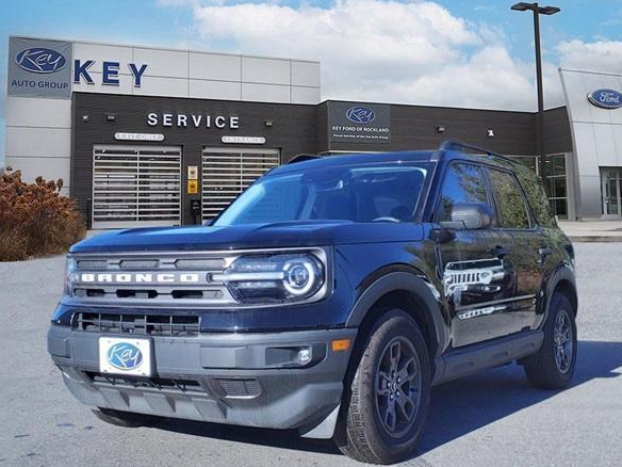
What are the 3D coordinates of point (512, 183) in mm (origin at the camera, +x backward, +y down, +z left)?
(-5518, -426, -1734)

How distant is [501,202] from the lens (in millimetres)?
5201

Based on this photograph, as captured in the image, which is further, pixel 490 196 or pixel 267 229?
pixel 490 196

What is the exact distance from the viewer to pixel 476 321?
14.2 ft

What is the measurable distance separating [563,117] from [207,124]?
17.8m

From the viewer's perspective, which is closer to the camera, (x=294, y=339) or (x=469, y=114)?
(x=294, y=339)

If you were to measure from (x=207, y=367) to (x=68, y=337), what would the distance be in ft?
3.22

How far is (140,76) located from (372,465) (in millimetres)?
30984

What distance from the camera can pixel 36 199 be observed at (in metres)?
17.1

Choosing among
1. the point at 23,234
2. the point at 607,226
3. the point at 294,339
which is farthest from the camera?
the point at 607,226

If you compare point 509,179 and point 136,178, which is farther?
point 136,178

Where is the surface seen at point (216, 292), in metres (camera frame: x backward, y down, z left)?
(-3.30, 0.30, 0.48)

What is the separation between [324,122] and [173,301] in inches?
1062

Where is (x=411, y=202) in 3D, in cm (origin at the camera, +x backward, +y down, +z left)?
(-434, -21, -68)

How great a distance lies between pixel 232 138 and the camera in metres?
29.3

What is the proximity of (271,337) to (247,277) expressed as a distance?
0.32 metres

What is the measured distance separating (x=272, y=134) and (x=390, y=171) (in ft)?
84.5

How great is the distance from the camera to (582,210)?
3183 centimetres

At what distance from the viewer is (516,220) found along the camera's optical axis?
5.31 metres

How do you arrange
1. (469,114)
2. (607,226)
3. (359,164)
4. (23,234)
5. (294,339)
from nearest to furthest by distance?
(294,339), (359,164), (23,234), (607,226), (469,114)

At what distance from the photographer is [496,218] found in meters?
5.02

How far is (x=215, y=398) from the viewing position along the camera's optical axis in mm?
3259

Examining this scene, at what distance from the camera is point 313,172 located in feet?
16.4
